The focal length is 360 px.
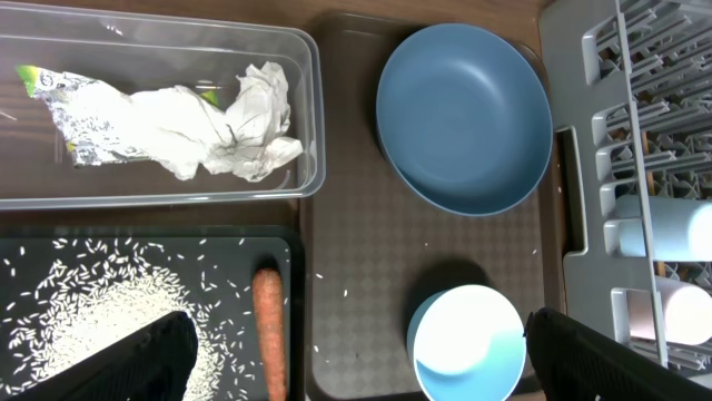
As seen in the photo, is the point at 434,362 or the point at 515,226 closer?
the point at 434,362

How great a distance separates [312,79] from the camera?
0.978ft

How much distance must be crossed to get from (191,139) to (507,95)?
346 mm

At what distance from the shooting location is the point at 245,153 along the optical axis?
325 mm

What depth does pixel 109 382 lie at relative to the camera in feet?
0.217

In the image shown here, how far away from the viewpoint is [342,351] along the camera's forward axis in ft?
1.182

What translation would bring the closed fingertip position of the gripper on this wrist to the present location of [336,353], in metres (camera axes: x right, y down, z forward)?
(-0.021, 0.117, 0.264)

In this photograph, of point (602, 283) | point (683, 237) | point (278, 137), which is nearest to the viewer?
point (278, 137)

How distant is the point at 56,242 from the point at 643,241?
544 mm

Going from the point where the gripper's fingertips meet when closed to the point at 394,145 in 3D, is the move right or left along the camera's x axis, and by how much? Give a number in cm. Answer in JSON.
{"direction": "right", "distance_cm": 4.0}

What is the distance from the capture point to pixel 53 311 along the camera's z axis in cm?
30.4

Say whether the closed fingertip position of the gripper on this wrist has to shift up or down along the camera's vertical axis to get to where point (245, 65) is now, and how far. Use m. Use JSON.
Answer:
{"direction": "up", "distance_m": 0.154}

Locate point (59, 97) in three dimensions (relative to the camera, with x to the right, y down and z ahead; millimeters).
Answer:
(-241, -84, 289)

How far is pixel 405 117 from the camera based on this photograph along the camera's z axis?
402 mm

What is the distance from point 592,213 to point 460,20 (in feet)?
0.899

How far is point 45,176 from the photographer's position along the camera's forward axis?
1.016 feet

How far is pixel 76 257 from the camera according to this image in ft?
1.023

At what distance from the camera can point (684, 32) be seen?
1.335 feet

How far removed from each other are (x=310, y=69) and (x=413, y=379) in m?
0.319

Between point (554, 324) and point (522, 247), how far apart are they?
1.227ft

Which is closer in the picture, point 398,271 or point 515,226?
point 398,271

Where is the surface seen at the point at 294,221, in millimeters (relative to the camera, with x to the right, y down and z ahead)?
(-64, 19, 361)

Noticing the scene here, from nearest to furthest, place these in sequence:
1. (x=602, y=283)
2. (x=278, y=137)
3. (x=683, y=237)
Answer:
(x=278, y=137) → (x=683, y=237) → (x=602, y=283)

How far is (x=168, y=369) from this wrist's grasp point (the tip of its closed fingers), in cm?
4.6

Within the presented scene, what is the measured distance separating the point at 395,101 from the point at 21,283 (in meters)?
0.382

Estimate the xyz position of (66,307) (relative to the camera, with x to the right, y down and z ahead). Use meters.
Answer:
(-0.250, 0.091, 0.306)
